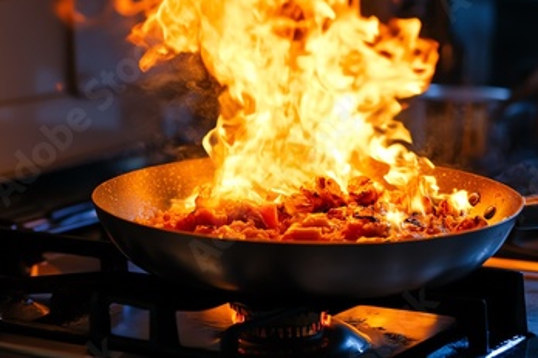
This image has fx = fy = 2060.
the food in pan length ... 0.8 ft
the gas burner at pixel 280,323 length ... 0.2 ft
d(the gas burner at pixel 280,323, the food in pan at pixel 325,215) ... 0.3 ft
